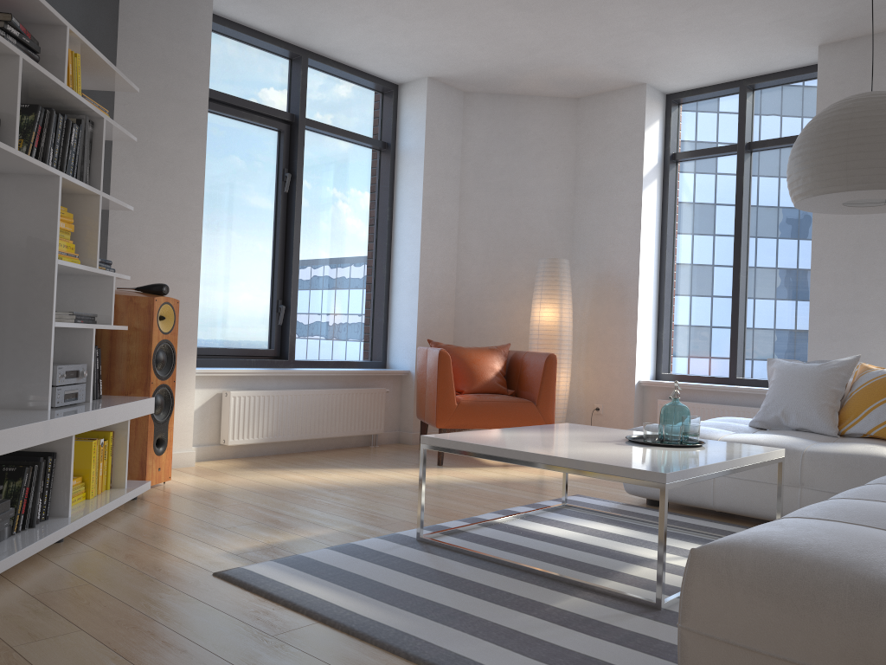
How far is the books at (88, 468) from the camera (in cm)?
349.0
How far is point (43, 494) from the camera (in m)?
2.97
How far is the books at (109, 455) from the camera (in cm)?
359.8
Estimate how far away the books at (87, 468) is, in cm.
342.4
